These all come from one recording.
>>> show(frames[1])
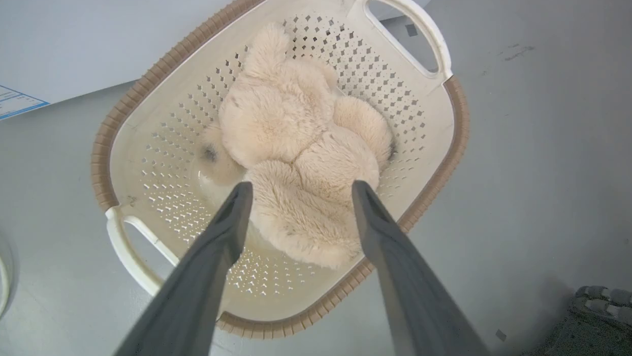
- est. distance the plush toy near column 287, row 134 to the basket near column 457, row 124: 16.1 centimeters
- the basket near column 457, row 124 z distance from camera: 23.1 centimeters
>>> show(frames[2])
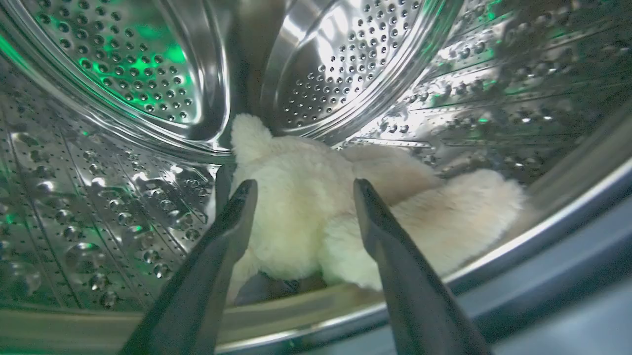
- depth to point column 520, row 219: 12.1 centimeters
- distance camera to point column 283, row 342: 11.5 centimeters
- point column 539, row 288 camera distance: 10.5 centimeters
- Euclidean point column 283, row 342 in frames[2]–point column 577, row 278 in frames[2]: 13.8 centimeters
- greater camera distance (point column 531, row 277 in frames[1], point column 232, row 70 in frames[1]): Point column 531, row 277 in frames[1]
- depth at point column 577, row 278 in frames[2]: 9.9 centimeters
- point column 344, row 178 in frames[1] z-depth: 24.4 centimeters
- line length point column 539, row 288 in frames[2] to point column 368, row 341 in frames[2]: 8.5 centimeters
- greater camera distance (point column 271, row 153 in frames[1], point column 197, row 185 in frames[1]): Point column 197, row 185 in frames[1]
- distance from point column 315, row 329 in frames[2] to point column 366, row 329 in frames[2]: 2.6 centimeters
